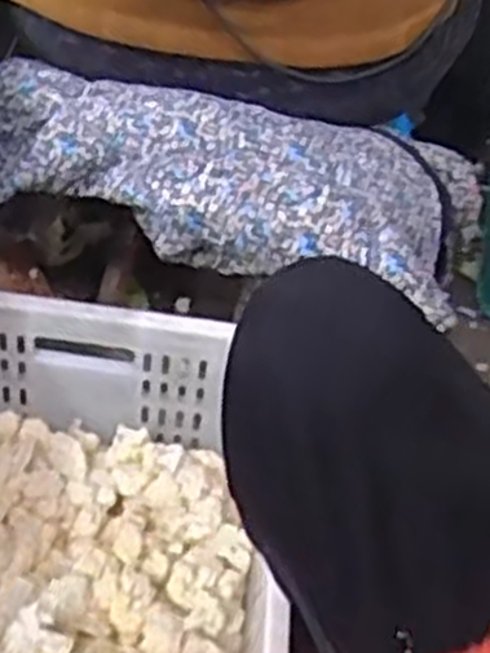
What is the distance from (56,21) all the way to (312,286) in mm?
444

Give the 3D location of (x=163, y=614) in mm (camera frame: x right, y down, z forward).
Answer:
(-63, 214, 804)

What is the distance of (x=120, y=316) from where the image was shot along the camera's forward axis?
0.846 m

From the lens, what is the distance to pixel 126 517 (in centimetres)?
87.9

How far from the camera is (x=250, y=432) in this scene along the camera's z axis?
1.797 feet

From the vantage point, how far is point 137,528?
87.3 centimetres

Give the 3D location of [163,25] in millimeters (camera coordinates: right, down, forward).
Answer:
(-67, -249, 816)

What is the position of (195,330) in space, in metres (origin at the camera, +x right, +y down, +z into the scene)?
(-0.041, 0.002, 0.848)

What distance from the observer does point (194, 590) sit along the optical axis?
0.836 m

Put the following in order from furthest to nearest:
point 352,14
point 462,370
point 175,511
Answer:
1. point 175,511
2. point 352,14
3. point 462,370

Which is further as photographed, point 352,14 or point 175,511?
point 175,511

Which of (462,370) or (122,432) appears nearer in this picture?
(462,370)

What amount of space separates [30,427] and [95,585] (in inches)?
5.84

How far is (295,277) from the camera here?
0.572 meters

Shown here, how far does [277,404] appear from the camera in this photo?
0.541 meters

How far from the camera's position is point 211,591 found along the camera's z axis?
832 mm

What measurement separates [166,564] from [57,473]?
120 millimetres

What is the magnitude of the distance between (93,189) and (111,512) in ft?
0.903

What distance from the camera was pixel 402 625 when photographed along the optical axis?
0.492 meters

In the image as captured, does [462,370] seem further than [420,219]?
No

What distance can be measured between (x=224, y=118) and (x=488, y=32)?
28.01 inches

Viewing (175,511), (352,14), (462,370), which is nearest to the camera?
(462,370)

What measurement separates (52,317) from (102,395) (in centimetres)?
10.3
